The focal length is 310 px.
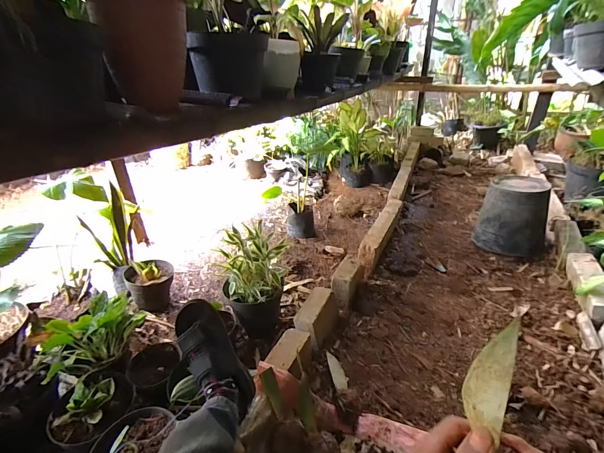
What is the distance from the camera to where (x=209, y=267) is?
152.9cm

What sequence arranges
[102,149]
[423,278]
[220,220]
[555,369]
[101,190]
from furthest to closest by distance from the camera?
[220,220]
[423,278]
[101,190]
[555,369]
[102,149]

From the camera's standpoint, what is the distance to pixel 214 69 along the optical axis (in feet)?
2.557

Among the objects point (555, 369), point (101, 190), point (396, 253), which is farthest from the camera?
point (396, 253)

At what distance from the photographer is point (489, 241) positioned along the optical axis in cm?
155.2

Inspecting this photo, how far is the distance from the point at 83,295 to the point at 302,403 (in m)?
0.894

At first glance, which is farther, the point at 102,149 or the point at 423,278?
the point at 423,278

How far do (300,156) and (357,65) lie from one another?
4.340ft

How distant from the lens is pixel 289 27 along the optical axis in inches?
38.78

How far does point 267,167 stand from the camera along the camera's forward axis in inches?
102.79

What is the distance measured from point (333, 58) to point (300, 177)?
4.143ft

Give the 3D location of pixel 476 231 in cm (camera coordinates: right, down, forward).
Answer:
(93.5, 2.5, 164.1)

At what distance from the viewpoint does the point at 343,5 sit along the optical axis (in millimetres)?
1332

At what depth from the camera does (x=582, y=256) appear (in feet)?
4.122

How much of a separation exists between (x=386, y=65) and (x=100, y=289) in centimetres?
199.5

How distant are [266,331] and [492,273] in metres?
1.074

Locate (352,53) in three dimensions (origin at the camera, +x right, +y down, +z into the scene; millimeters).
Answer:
(231, -792, 1400)

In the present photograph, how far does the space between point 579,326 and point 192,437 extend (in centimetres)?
127.3

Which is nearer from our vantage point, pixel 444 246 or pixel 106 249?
pixel 106 249

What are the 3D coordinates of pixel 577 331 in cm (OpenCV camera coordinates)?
(93.0, 35.5, 103.2)

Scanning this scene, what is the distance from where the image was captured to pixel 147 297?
1.222 m

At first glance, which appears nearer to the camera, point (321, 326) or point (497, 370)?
point (497, 370)

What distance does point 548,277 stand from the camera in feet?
4.445
